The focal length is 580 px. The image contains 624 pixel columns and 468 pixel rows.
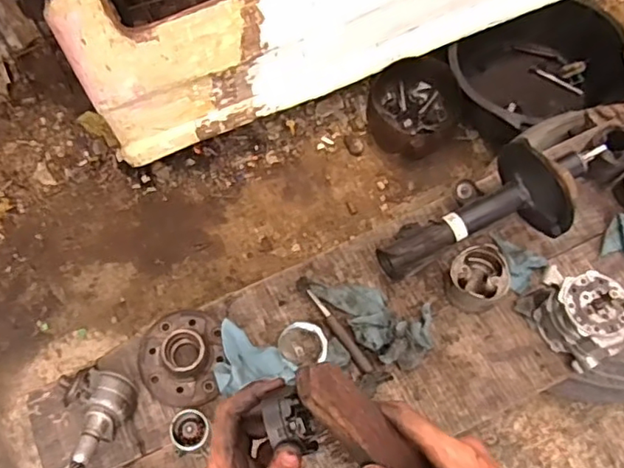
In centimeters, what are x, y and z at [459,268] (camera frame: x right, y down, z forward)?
(22.0, 5.4, 89.9)

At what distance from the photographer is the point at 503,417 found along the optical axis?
1.364 metres

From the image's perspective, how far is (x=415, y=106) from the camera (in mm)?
1657

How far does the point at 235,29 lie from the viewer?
1.334 meters

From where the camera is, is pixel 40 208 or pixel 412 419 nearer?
pixel 412 419

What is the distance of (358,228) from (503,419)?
0.571 meters

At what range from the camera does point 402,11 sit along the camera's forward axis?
1.495 m

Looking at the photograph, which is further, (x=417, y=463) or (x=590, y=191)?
(x=590, y=191)

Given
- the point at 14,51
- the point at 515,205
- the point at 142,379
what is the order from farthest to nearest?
the point at 14,51, the point at 515,205, the point at 142,379

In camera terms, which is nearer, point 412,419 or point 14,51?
point 412,419

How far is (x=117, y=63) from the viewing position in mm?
1269

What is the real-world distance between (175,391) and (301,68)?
911 mm

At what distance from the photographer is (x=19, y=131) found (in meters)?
1.501

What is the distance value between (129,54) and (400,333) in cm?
86.2

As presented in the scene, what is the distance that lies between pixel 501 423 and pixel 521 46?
1047mm

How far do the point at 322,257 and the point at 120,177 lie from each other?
0.799 metres

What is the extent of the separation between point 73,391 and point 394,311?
19.27 inches

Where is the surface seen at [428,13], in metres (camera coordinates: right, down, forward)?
(0.287, -0.556, 1.521)

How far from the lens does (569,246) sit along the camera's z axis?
99.3cm

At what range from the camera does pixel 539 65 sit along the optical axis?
1722 mm

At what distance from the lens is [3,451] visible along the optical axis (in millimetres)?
1233

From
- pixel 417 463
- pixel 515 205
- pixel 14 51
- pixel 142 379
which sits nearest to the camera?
pixel 417 463

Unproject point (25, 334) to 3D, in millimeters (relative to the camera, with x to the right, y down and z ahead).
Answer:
(-695, 245, 1344)
